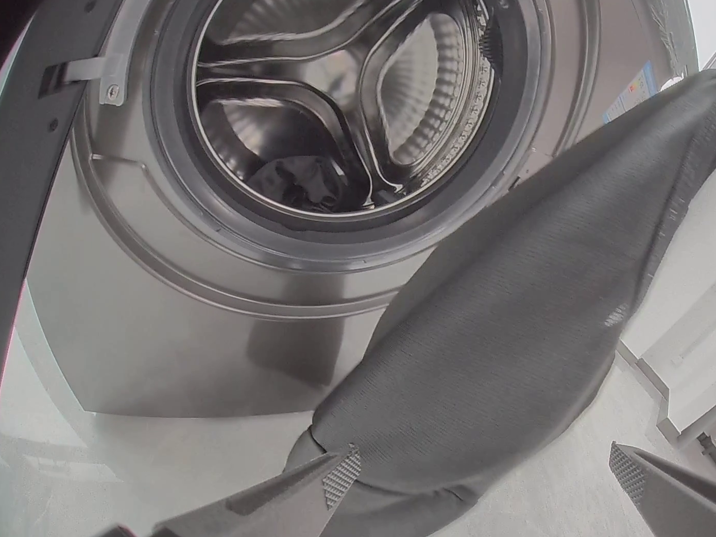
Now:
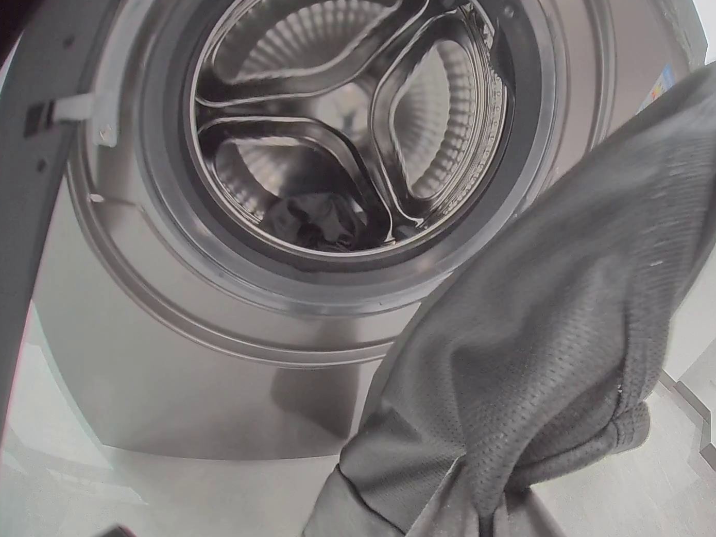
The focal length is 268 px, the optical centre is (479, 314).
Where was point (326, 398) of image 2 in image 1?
[310, 351]
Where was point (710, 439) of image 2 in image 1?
[667, 414]
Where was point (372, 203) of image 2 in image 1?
[353, 166]
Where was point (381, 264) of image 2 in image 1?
[363, 225]
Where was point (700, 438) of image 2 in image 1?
[657, 412]
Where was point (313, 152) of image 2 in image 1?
[298, 114]
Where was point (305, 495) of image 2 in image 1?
[285, 449]
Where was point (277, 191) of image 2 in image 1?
[258, 150]
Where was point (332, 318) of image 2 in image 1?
[318, 274]
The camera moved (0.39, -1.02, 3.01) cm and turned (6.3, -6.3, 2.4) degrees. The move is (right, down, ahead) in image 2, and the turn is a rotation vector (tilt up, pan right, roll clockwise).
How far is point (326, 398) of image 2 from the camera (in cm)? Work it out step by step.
Match in image 1: (310, 351)
Lens distortion: too large to triangulate
Depth ≈ 28.8 cm
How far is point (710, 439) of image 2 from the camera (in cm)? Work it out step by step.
Match in image 1: (667, 414)
Lens distortion: too large to triangulate
Depth ≈ 120.7 cm
